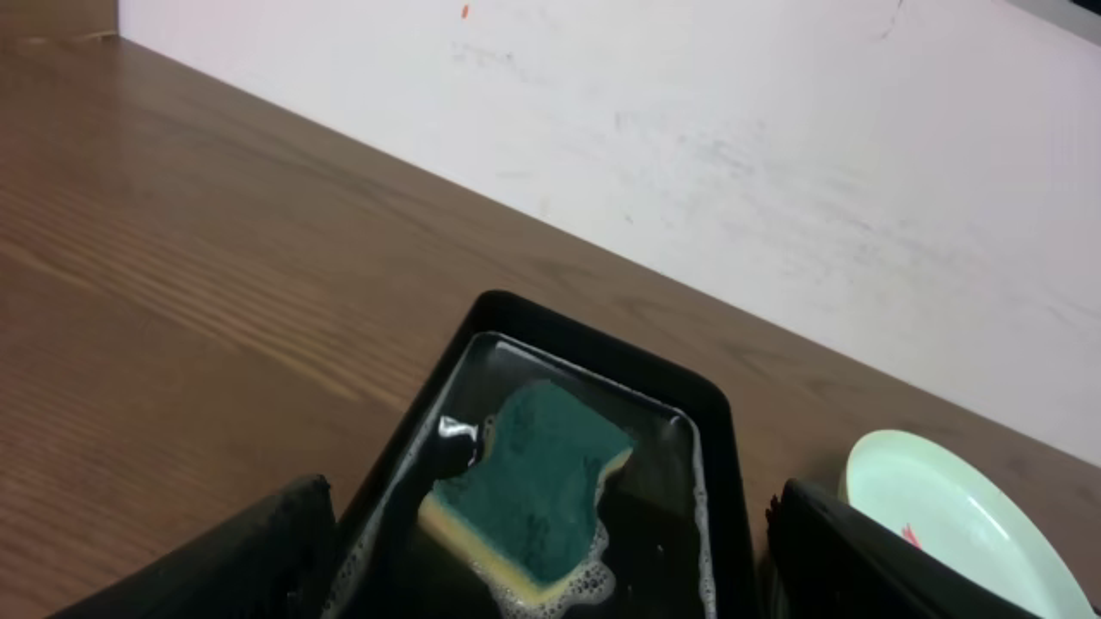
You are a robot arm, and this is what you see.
Q1. What's the minimum gripper opening that fits around the green sponge at [510, 514]?
[1] 11.2 cm
[2] 6.3 cm
A1. 2

Q2. Need depth of the rectangular black tray at [522, 344] from the camera.
[1] 38.7 cm
[2] 69.4 cm
A2. 1

Q3. So how far away from us is the green sponge at [510, 514] in this picture?
[1] 17.3 cm
[2] 24.9 cm
A3. 2

